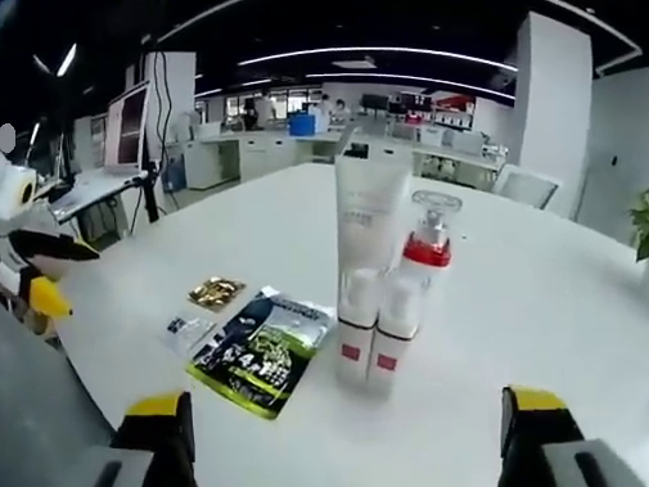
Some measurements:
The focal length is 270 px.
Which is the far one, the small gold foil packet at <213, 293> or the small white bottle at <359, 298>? small gold foil packet
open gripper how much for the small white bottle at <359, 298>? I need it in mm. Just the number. 28
